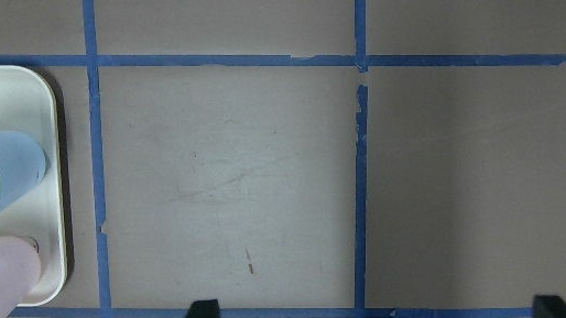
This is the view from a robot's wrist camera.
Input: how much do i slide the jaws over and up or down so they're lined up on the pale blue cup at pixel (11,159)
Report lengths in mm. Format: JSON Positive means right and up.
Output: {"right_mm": -273, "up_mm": 2}
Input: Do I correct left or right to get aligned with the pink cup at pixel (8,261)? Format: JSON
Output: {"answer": "left"}
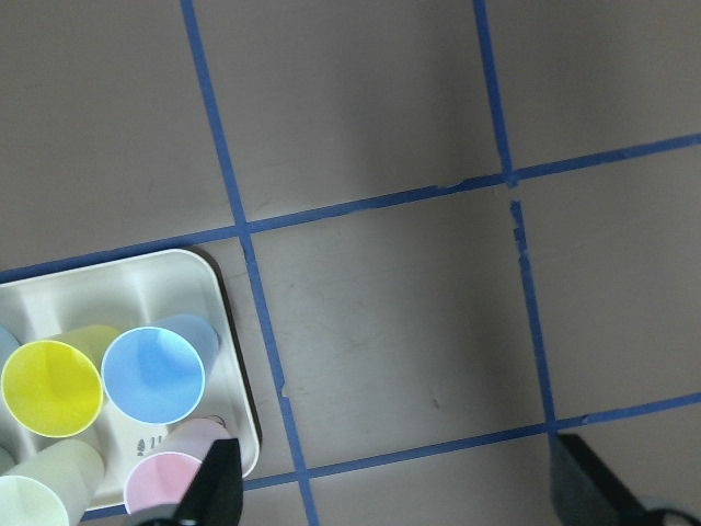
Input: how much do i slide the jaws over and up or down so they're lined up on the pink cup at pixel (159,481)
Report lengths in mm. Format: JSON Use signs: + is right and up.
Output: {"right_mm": -166, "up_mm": -138}
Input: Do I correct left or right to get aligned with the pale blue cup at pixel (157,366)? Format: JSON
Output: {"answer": "left"}
